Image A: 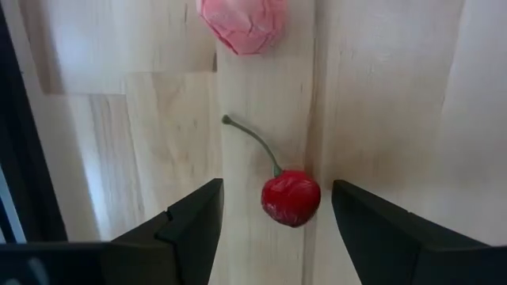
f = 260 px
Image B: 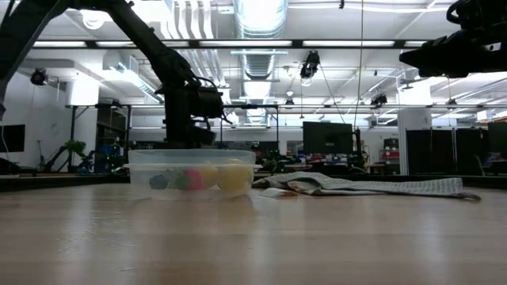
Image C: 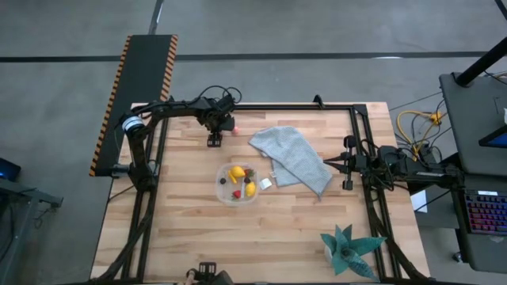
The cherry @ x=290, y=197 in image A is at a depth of 10.2 cm.
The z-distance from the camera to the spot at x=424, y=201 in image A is 10.9 cm.
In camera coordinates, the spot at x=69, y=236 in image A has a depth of 14.8 cm.
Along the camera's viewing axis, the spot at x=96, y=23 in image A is 10.8 cm out.
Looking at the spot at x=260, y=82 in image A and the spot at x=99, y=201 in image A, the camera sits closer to the spot at x=260, y=82 in image A.
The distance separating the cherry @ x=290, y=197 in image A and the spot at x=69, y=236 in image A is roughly 13.5 cm.
